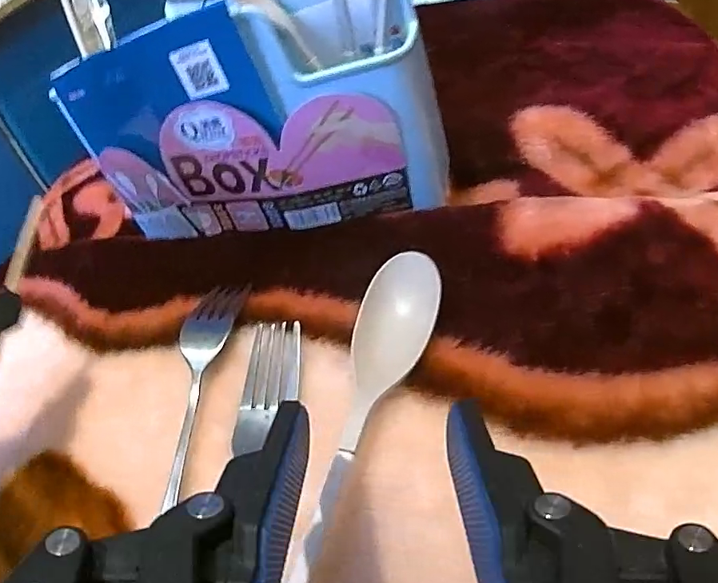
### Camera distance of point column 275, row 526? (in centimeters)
around 8.1 centimeters

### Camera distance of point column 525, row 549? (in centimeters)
around 7.1 centimeters

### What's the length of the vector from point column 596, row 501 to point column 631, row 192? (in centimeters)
around 16.1 centimeters

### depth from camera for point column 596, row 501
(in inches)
around 4.7 inches

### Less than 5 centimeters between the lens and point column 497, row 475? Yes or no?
no

